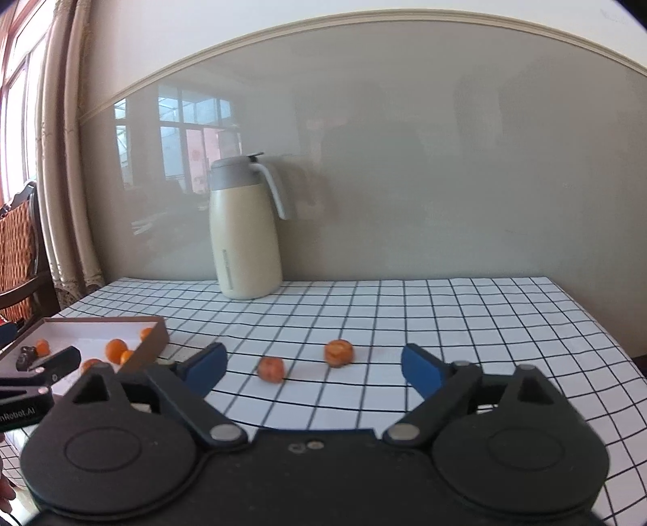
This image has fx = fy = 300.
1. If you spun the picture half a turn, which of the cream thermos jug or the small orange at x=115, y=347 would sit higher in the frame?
The small orange
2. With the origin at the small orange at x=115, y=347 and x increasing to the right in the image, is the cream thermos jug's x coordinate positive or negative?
Positive
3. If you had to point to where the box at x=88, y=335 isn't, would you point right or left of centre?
Right
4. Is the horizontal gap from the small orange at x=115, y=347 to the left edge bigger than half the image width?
No
